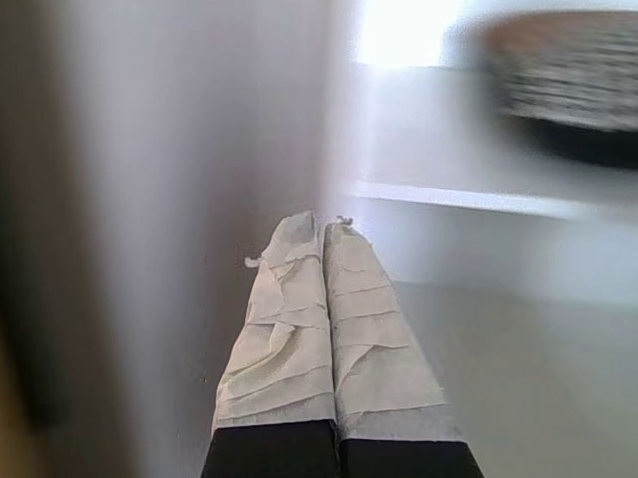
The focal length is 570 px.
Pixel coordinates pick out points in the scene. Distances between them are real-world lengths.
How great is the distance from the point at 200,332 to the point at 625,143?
1.542 feet

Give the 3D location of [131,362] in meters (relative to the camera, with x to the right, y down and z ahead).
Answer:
(-0.216, 0.142, 0.626)

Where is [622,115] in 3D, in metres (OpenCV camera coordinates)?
(0.292, -0.119, 0.578)

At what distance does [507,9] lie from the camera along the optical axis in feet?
2.619

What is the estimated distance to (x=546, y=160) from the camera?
61.8cm

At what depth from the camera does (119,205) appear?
53.3 centimetres

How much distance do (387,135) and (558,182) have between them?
0.186 metres

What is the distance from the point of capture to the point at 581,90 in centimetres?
58.7

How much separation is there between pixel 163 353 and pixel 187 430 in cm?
13.3

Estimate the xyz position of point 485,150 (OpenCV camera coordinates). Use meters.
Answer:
(0.179, -0.096, 0.635)

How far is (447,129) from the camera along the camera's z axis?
672 mm

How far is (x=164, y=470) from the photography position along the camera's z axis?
0.735m

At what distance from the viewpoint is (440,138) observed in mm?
655

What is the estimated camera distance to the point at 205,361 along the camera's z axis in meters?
0.622

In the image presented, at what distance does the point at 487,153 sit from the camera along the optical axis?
62.9cm

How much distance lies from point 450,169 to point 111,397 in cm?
47.5
